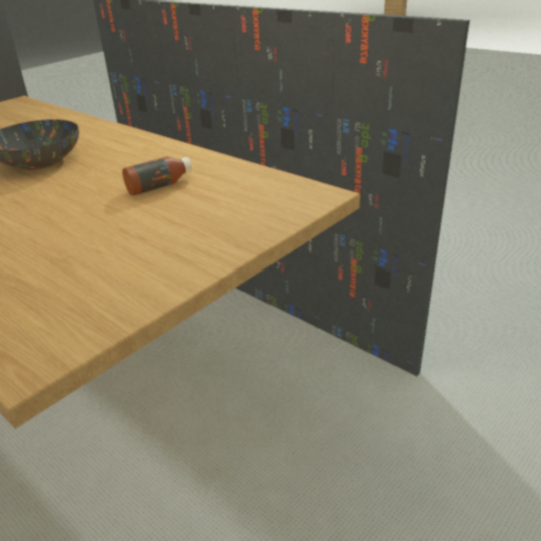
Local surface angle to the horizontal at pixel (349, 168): 90°
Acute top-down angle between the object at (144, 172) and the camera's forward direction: 57°
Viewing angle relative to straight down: 57°
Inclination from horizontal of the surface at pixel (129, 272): 0°
